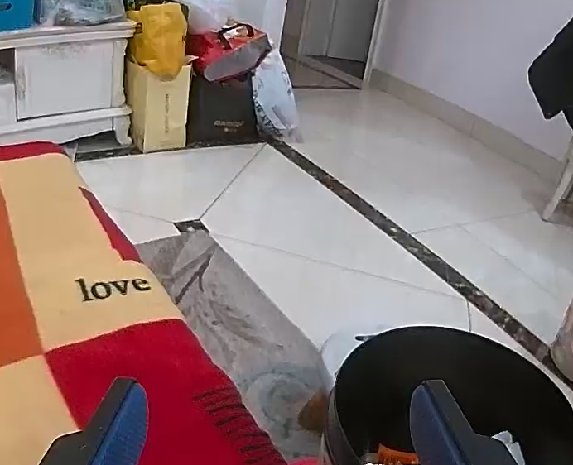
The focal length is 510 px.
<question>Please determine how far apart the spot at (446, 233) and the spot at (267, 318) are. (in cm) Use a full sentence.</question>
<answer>Taking depth into account, the spot at (446, 233) and the spot at (267, 318) are 81 centimeters apart.</answer>
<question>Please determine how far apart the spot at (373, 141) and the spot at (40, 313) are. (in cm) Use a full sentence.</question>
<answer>Taking depth into account, the spot at (373, 141) and the spot at (40, 313) are 221 centimeters apart.</answer>
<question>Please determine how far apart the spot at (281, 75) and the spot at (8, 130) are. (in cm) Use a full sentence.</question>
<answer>Taking depth into account, the spot at (281, 75) and the spot at (8, 130) are 111 centimeters apart.</answer>
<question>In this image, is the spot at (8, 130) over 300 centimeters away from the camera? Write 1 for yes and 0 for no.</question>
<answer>0</answer>
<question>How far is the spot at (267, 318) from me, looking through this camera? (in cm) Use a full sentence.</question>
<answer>Seen from the camera, the spot at (267, 318) lies at a depth of 114 centimeters.</answer>
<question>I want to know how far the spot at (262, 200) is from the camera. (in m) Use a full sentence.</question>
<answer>From the viewpoint of this photo, the spot at (262, 200) is 1.66 meters away.</answer>
